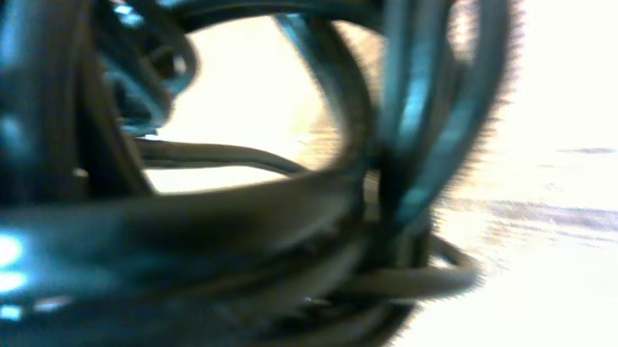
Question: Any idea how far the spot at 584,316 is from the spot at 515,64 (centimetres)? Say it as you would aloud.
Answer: sixteen centimetres

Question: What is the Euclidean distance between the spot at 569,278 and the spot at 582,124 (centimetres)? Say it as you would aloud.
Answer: nine centimetres

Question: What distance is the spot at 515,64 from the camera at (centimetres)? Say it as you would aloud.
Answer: twenty-one centimetres

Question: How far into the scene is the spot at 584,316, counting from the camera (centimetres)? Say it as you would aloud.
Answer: seventeen centimetres

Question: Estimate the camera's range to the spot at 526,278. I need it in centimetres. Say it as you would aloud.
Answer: twenty centimetres

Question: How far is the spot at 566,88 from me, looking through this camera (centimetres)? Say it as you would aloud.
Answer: nineteen centimetres

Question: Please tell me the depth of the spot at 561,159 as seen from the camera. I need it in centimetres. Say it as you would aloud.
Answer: nineteen centimetres

